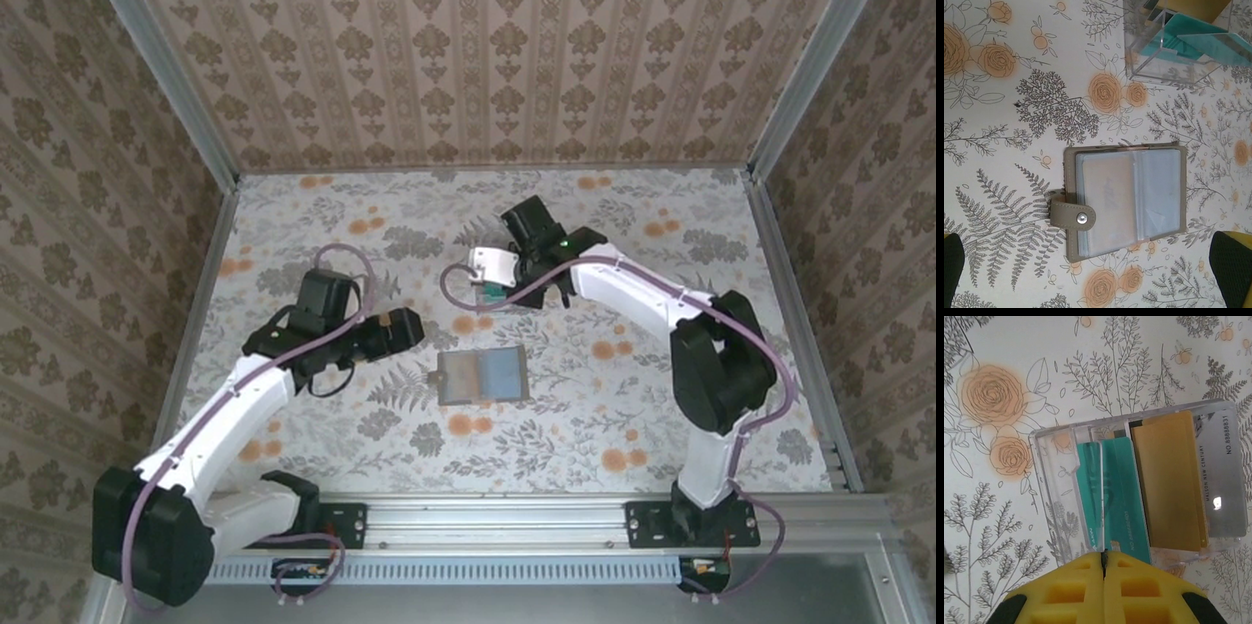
How far do I need to slide sideways to line up with the card holder at (1129, 200)?
A: 4.6cm to the right B: 4.6cm to the left

A: 4.6cm to the right

Camera distance of the card holder at (1129, 200)?
A: 17.6cm B: 12.0cm C: 25.8cm

C: 25.8cm

